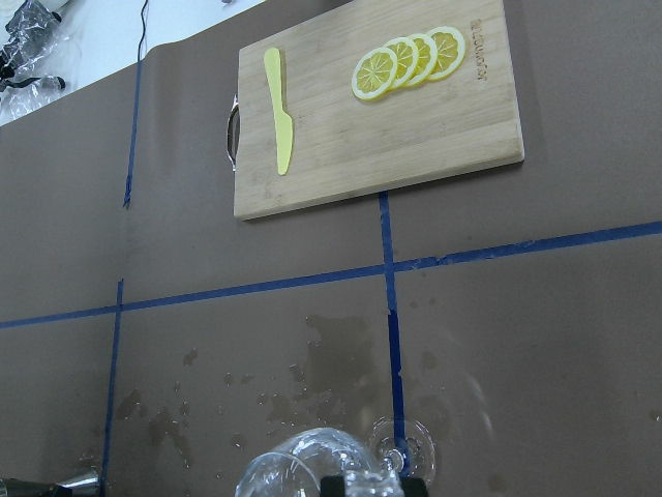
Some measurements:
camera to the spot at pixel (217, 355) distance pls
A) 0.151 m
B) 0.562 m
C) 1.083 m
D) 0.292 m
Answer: B
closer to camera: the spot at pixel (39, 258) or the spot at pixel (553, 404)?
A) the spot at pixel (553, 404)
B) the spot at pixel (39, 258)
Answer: A
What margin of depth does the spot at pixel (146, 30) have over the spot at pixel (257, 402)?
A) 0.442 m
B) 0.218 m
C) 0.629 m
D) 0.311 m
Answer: A
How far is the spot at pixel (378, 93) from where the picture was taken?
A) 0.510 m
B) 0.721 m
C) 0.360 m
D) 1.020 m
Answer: A
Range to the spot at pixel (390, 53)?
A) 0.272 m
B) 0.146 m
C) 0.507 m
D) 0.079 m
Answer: C
